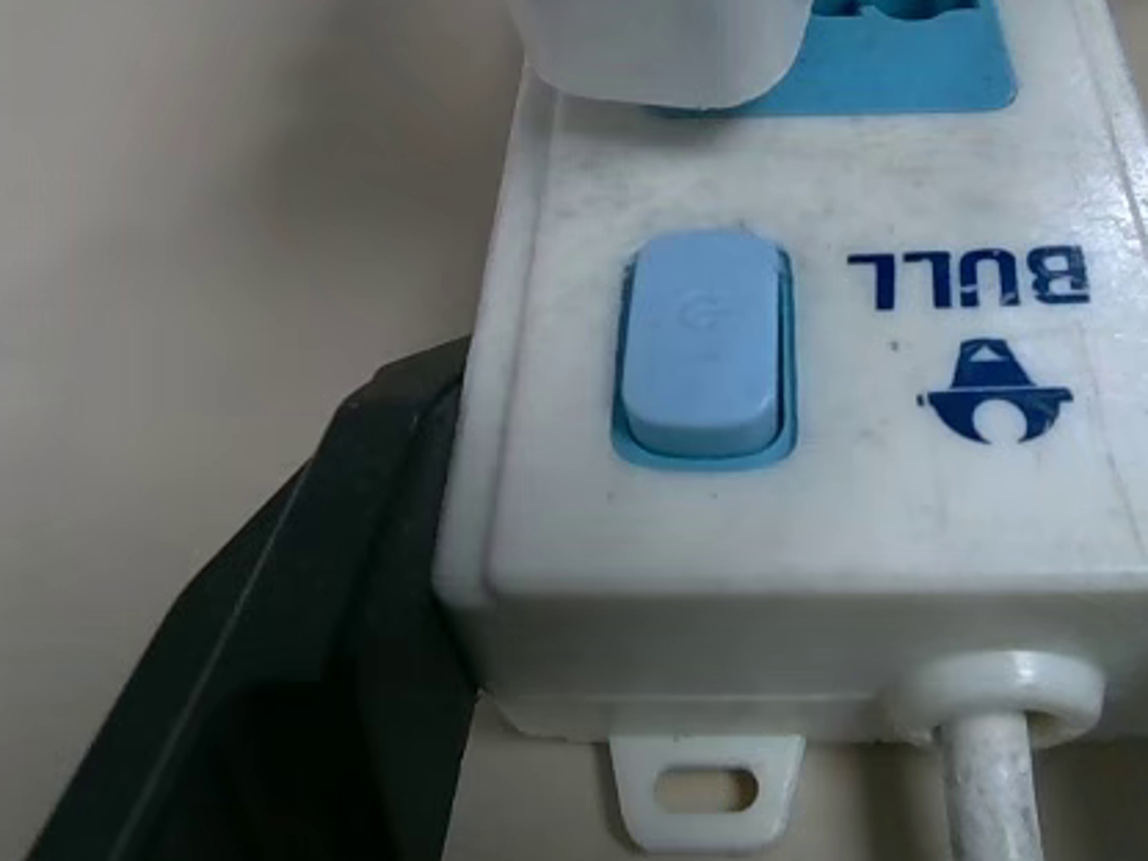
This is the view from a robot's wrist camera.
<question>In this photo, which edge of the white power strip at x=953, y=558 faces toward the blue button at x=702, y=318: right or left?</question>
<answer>Left.</answer>
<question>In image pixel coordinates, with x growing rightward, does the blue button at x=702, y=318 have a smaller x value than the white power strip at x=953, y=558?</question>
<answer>Yes.</answer>
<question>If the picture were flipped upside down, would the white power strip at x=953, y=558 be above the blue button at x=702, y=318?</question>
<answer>Yes.</answer>
